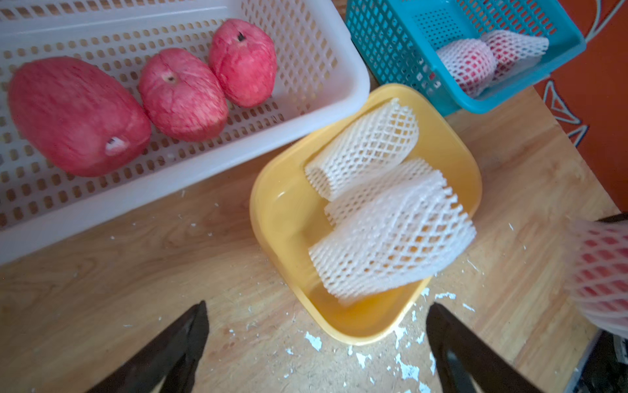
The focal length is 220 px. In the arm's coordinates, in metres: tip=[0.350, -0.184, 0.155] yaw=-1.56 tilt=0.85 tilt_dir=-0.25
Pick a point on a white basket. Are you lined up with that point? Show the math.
White basket: at (112, 33)
Going straight down, the gripper lands at: (279, 292)
Offset right in the picture ≈ -0.195 m
Offset up in the picture ≈ 0.245 m
Picture right, in the arm's axes = (cos(yaw), sin(yaw)) = (cos(-1.56), sin(-1.56)) = (0.011, -1.000)
Picture up, in the arm's axes = (-sin(yaw), cos(yaw)) = (1.000, 0.011)
Move = offset right · picture right + offset up · picture up = -0.195 · (0.011, -1.000) + 0.245 · (1.000, 0.011) = (0.243, 0.198) m
Goal = tip + move = (0.350, -0.184) + (0.243, 0.198) = (0.593, 0.014) m
Distance to move = √(0.243² + 0.198²) = 0.313 m
Lined up (within 0.02 m)? 0.313 ≥ 0.02, so no
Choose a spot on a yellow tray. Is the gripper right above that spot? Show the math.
Yellow tray: at (288, 220)
Going straight down, the gripper lands at: (279, 292)
Offset right in the picture ≈ 0.006 m
Offset up in the picture ≈ 0.067 m
Picture right, in the arm's axes = (cos(yaw), sin(yaw)) = (cos(-1.56), sin(-1.56)) = (0.011, -1.000)
Picture up, in the arm's axes = (-sin(yaw), cos(yaw)) = (1.000, 0.011)
Move = offset right · picture right + offset up · picture up = 0.006 · (0.011, -1.000) + 0.067 · (1.000, 0.011) = (0.067, -0.005) m
Goal = tip + move = (0.350, -0.184) + (0.067, -0.005) = (0.417, -0.189) m
Distance to move = √(0.067² + (-0.005)²) = 0.067 m
Lined up (within 0.02 m)? 0.067 ≥ 0.02, so no
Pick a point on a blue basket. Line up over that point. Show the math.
Blue basket: at (400, 30)
Going straight down, the gripper lands at: (279, 292)
Offset right in the picture ≈ 0.115 m
Offset up in the picture ≈ 0.268 m
Picture right, in the arm's axes = (cos(yaw), sin(yaw)) = (cos(-1.56), sin(-1.56)) = (0.011, -1.000)
Picture up, in the arm's axes = (-sin(yaw), cos(yaw)) = (1.000, 0.011)
Move = offset right · picture right + offset up · picture up = 0.115 · (0.011, -1.000) + 0.268 · (1.000, 0.011) = (0.269, -0.112) m
Goal = tip + move = (0.350, -0.184) + (0.269, -0.112) = (0.619, -0.296) m
Distance to move = √(0.269² + (-0.112)²) = 0.291 m
Lined up before the move (within 0.02 m)? 0.291 ≥ 0.02, so no
